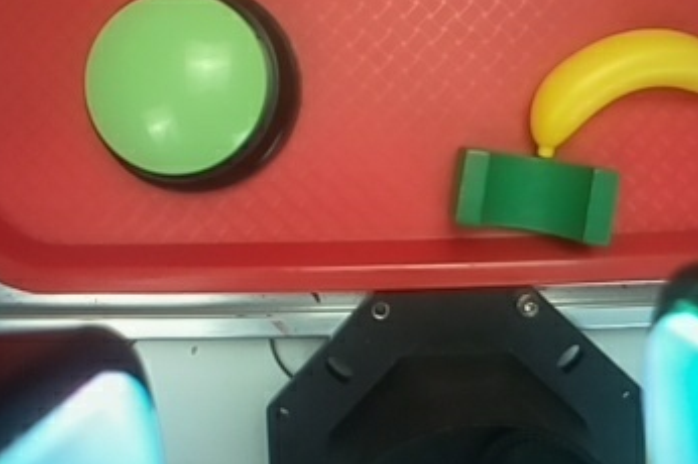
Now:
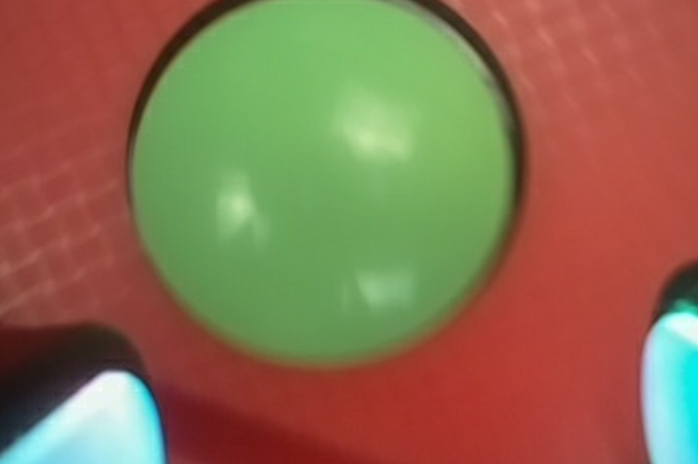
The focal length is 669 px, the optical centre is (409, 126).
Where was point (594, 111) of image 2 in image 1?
[324, 6]
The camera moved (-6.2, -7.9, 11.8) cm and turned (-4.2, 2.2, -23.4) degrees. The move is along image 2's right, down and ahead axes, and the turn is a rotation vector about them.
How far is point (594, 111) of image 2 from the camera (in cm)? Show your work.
Match in image 1: (324, 6)
Lens distortion: small
Corrected for the turn = (324, 6) rotated by (4.2, -2.2, 23.4) degrees = (363, -75)
Parallax in x = 363 − 594 = -231 px
Pixels from centre = 363 − 409 = -46 px
Depth = (focal length × move right − pixels from centre × move ahead) ÷ parallax = (669 × (-6.2) − (-46) × 11.8) ÷ (-231) = (-4147.8 − (-542.8)) ÷ (-231) = -3605 ÷ (-231) = 15.6 cm
